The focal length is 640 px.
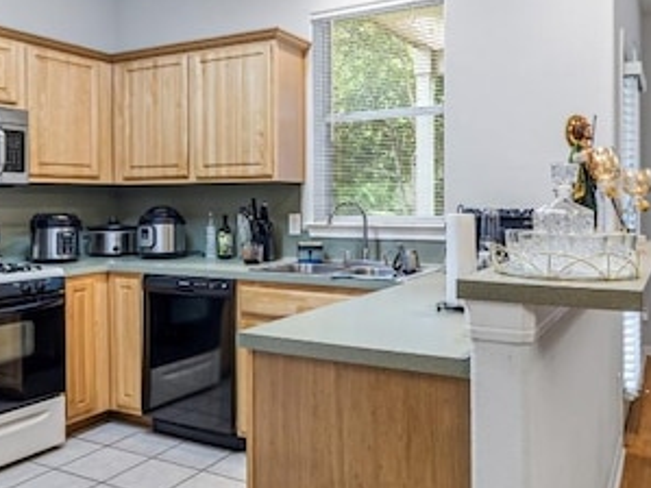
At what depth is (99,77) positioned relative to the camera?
3.95 metres

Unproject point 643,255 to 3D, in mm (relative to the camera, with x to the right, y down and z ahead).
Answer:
(854, 26, 1744)

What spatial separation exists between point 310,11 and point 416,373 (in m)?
2.69

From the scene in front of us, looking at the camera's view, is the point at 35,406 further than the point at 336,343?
Yes

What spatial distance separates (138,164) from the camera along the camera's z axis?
3.97 meters

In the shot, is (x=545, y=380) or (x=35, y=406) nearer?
(x=545, y=380)

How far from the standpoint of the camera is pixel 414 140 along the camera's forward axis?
345 cm

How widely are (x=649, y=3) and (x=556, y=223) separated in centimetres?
441

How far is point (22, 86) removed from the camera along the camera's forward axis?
3494mm

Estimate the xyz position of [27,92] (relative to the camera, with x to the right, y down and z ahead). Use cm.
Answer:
(-168, -86, 352)

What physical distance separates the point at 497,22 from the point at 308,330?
207 centimetres

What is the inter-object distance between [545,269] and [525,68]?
1.97 m

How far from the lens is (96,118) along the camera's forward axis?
3942mm

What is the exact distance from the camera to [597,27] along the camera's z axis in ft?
9.20

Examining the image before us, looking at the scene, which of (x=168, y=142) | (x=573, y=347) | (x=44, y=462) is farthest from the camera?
(x=168, y=142)

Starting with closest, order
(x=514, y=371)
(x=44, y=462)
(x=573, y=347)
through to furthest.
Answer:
(x=514, y=371), (x=573, y=347), (x=44, y=462)

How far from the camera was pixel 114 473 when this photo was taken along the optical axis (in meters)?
3.08

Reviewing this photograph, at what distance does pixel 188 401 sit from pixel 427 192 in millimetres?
1687

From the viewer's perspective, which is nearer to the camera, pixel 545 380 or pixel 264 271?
pixel 545 380

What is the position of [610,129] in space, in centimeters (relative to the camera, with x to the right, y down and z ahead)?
(127, -52, 284)

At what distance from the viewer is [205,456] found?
3306 mm

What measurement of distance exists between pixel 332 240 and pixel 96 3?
2307mm

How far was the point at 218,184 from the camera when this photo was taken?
3857 mm
